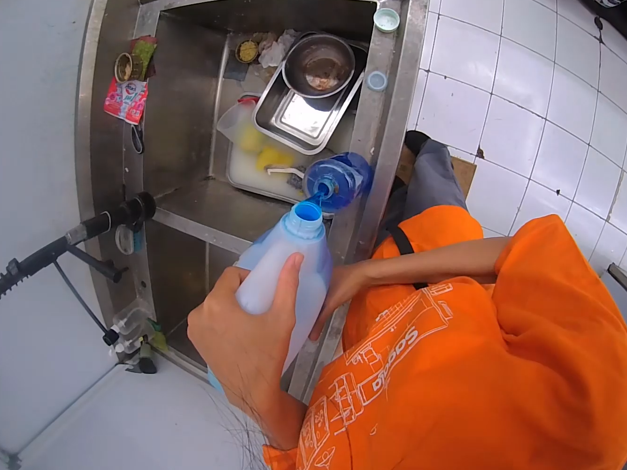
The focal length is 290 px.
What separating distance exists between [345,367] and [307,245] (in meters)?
0.144

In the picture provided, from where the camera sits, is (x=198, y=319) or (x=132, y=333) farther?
(x=132, y=333)

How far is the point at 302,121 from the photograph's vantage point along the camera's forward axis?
706 mm

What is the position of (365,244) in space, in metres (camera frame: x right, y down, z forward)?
(0.092, 0.018, 0.508)

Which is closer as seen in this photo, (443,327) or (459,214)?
(443,327)

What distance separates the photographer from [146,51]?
1.619 feet

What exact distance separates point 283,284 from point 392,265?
20.1cm

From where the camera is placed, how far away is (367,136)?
45.2 cm

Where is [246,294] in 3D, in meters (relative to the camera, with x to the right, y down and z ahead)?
(-0.054, 0.048, 0.227)

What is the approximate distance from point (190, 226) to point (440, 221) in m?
0.541

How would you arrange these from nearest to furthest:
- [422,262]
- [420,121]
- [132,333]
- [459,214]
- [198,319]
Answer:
[198,319] → [422,262] → [459,214] → [132,333] → [420,121]

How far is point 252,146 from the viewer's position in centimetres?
79.6

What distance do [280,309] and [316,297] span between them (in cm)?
11.8

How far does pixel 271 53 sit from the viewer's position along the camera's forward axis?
66.6 cm

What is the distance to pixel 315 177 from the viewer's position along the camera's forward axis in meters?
0.366

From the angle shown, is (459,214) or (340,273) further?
(459,214)

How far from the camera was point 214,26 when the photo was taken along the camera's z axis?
2.183 feet

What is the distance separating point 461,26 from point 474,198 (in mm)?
803

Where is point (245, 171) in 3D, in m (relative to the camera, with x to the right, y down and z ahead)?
(-0.201, -0.189, 0.824)

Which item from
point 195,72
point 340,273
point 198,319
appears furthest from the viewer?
point 195,72

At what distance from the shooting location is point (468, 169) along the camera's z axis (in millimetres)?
1144

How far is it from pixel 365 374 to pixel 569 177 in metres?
1.463

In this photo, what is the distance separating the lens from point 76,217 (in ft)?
1.827
